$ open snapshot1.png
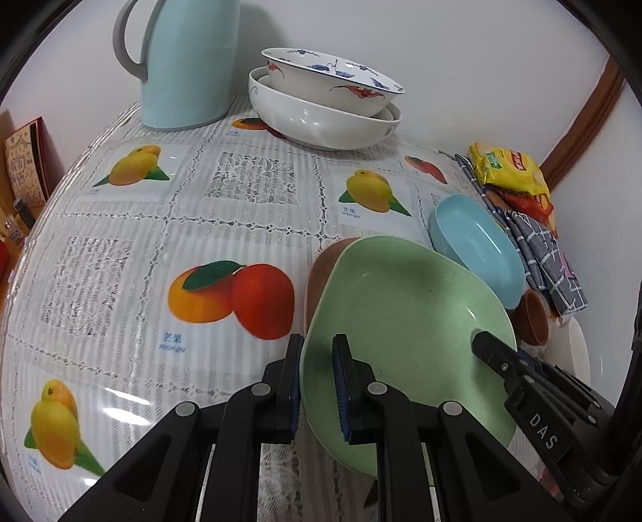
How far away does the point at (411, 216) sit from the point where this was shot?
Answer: Around 0.25 m
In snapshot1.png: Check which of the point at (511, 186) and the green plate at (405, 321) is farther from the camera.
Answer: The point at (511, 186)
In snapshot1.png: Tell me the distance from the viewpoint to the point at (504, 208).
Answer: Around 0.37 m
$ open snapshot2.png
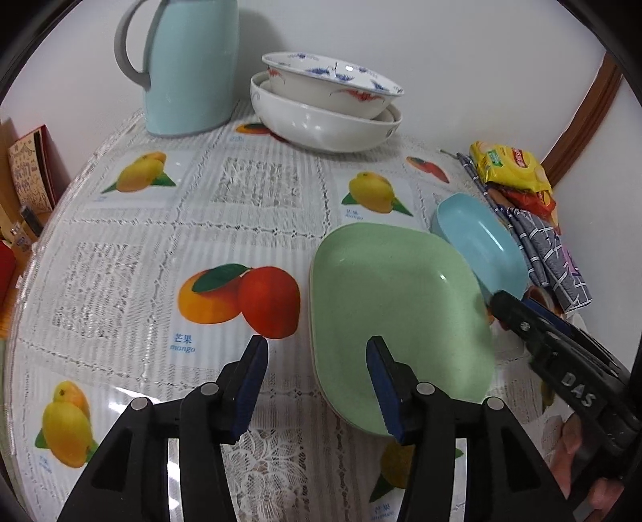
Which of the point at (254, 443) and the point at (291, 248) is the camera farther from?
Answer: The point at (291, 248)
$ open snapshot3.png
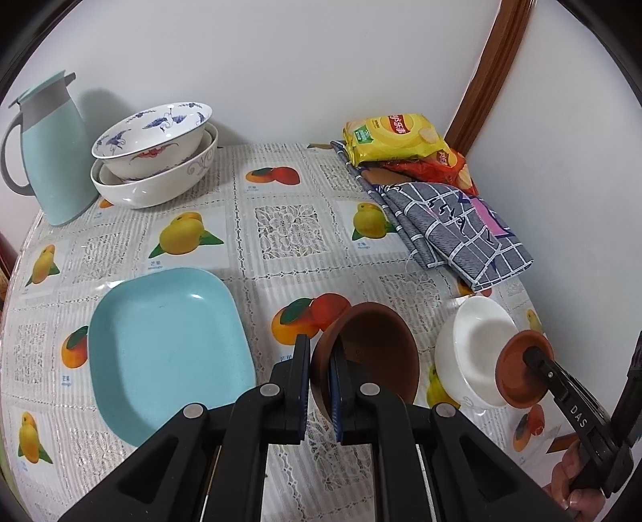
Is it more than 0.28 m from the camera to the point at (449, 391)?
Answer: Nope
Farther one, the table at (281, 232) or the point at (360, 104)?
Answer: The point at (360, 104)
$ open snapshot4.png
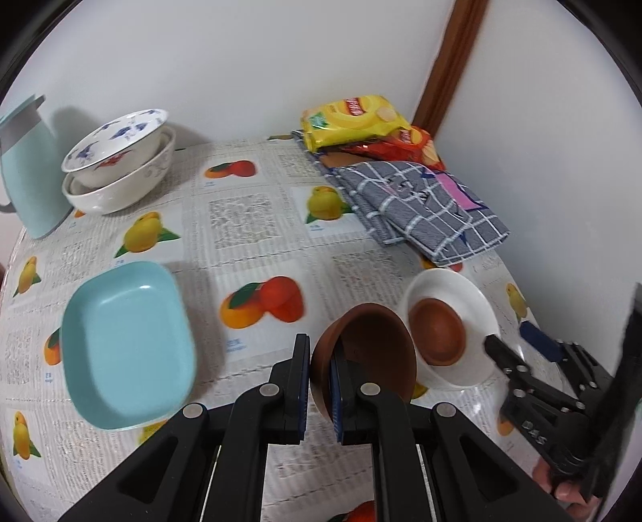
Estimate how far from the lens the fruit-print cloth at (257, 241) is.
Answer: Around 0.28 m
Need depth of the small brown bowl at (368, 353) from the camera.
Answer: Around 0.14 m
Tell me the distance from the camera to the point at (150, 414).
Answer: Around 0.15 m
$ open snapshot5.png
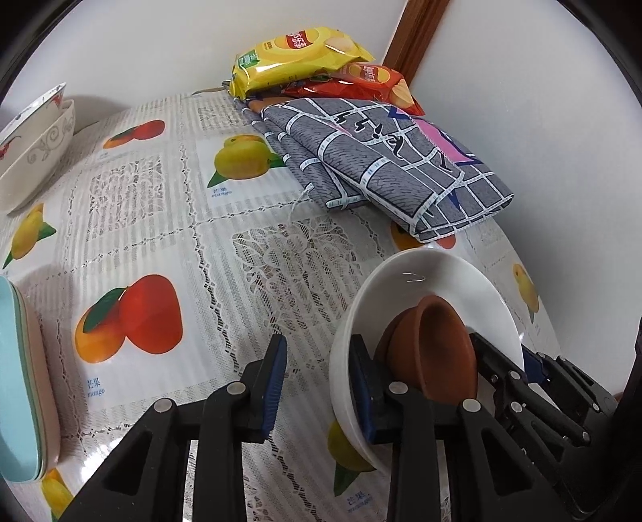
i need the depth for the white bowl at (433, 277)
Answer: Around 0.14 m
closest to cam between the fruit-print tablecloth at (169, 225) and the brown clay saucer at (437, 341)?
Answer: The brown clay saucer
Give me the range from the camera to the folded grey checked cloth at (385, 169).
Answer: Around 0.15 m
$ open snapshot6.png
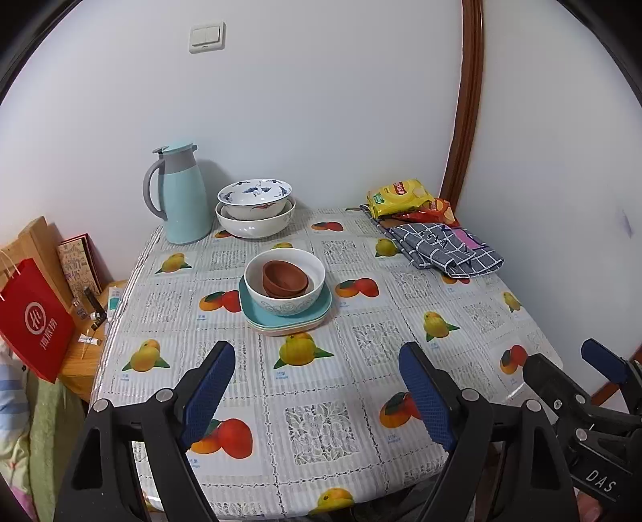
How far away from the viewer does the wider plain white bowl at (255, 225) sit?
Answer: Around 0.51 m
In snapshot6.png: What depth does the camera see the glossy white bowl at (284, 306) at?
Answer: Around 0.34 m
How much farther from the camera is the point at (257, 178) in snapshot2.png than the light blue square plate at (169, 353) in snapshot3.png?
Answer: 0.04 m
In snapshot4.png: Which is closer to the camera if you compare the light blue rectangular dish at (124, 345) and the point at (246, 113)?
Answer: The light blue rectangular dish at (124, 345)
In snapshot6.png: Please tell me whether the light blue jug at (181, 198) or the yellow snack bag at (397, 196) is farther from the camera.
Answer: The yellow snack bag
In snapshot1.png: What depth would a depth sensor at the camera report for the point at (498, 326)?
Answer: Around 0.14 m
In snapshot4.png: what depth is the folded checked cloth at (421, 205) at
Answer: Around 0.33 m
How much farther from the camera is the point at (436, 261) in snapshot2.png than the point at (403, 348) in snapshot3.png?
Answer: 0.06 m
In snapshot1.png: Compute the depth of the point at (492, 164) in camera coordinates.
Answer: Around 0.33 m
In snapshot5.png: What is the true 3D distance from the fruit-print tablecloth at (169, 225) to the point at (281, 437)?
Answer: Around 0.16 m
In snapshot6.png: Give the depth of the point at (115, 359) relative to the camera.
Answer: Around 0.29 m
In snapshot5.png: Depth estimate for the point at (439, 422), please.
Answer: Around 0.06 m
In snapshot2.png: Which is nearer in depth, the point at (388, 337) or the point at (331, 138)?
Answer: The point at (388, 337)
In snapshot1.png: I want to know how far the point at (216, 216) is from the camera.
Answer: Around 0.18 m
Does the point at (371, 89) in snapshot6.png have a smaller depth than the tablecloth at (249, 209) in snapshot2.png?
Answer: Nope
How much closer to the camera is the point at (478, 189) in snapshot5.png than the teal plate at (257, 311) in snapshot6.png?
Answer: 0.14 m
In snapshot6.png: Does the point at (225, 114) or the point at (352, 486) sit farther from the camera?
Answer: The point at (225, 114)
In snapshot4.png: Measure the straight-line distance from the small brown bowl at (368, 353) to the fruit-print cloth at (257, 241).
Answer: Around 0.20 m
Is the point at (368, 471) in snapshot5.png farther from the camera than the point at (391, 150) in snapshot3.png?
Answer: Nope
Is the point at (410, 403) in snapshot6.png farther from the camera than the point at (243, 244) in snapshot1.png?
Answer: Yep
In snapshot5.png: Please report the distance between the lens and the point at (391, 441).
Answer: Around 0.07 m
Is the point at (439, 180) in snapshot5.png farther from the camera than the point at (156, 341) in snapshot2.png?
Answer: Yep
